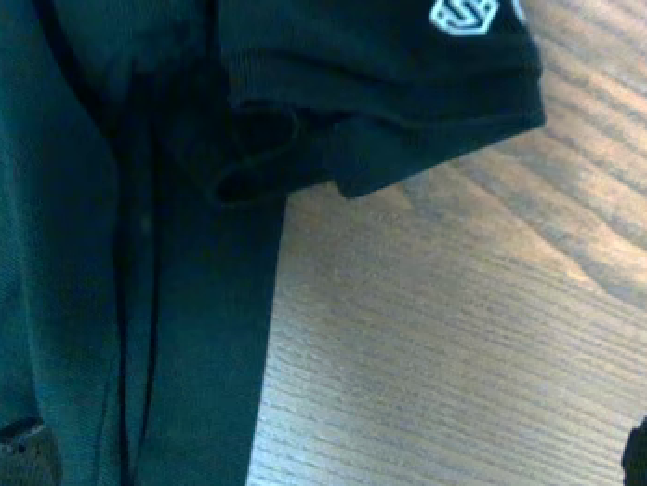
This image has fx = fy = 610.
Prompt: What's the depth of the point at (467, 285) in this frame (m)? Reply in plain English.
Response: Approximately 0.20 meters.

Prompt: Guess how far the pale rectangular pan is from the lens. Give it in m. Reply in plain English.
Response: This image doesn't seem to have a pale rectangular pan in it.

Prompt: Point to the small white hexagon logo, then give the depth in m.
Response: (462, 8), 0.17 meters

